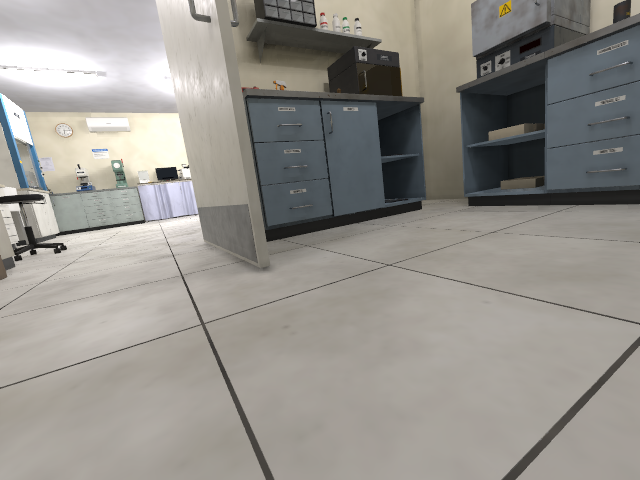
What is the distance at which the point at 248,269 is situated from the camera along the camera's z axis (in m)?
1.17

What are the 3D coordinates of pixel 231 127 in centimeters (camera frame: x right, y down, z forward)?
(-32.7, -41.6, 107.4)

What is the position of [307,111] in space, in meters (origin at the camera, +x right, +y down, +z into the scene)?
(-0.076, -0.786, 1.777)

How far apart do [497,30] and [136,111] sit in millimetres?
7748

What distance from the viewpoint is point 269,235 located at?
5.901 feet

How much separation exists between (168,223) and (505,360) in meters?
5.86

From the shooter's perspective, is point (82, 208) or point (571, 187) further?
point (82, 208)

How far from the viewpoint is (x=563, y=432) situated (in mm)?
305

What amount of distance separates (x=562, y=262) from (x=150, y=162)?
8.41 meters

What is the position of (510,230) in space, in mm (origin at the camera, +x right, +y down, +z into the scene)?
(824, -41, 1257)

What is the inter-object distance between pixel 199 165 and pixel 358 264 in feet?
3.91

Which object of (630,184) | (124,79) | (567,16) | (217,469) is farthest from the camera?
(124,79)

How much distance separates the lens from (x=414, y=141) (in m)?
2.36

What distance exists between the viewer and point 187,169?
7.25 m

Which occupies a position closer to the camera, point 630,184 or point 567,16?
point 630,184

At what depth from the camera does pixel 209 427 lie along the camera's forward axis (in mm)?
375

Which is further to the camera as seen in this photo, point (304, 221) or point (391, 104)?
point (391, 104)

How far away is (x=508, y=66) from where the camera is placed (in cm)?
175.7

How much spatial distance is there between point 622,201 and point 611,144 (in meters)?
0.30

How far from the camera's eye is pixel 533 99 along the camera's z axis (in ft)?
7.24

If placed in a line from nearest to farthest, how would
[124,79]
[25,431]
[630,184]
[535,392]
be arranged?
1. [535,392]
2. [25,431]
3. [630,184]
4. [124,79]

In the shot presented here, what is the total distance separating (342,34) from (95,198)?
652.0 cm

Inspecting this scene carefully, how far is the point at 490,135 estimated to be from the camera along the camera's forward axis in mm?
2033
